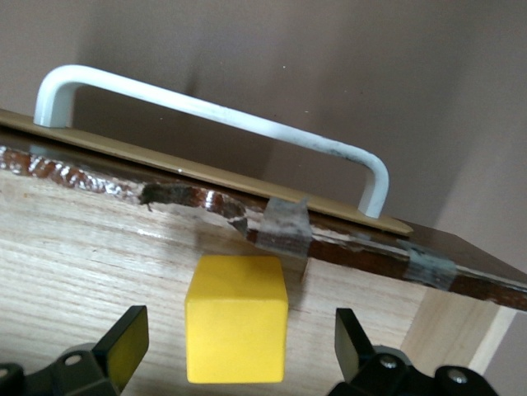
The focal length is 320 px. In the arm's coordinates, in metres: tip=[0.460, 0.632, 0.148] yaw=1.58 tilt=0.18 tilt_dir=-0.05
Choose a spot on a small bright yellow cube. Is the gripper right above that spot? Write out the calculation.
Small bright yellow cube: pixel (236, 317)
Going straight down, the gripper lands at: (244, 315)
Error right in the image: about -0.003 m
Error up in the image: about 0.009 m
Image right, in the arm's axes = (cos(yaw), sin(yaw)) = (cos(1.58), sin(1.58)) = (-0.009, 1.000)
Image up, in the arm's axes = (-sin(yaw), cos(yaw)) = (-1.000, -0.009)
Move = error right * image right + error up * image up = -0.003 * (-0.009, 1.000) + 0.009 * (-1.000, -0.009) = (-0.009, -0.003) m
Target = tip + move = (0.460, 0.632) + (-0.009, -0.003) = (0.451, 0.629) m
Length of the move = sqrt((-0.009)^2 + (-0.003)^2) = 0.009 m
Lined up (within 0.02 m)? 0.009 < 0.02, so yes
